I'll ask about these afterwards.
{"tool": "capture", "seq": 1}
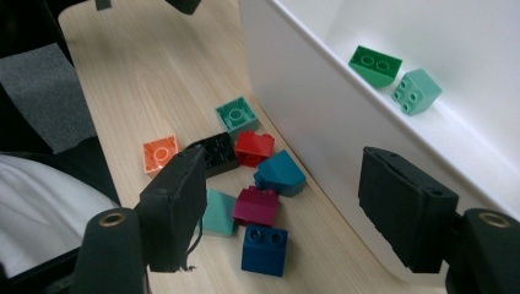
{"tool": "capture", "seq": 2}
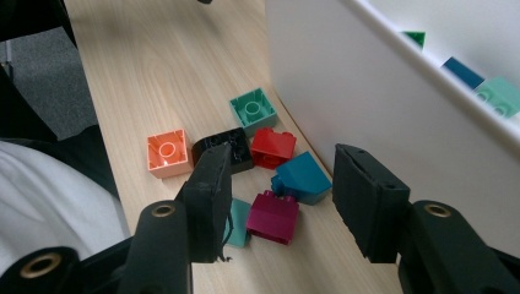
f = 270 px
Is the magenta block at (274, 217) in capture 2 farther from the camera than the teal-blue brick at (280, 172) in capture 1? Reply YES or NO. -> NO
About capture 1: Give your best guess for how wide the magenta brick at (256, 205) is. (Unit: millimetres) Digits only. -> 33
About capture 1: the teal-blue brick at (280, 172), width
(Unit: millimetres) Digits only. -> 34
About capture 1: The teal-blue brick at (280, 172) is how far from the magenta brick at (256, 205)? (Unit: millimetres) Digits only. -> 33
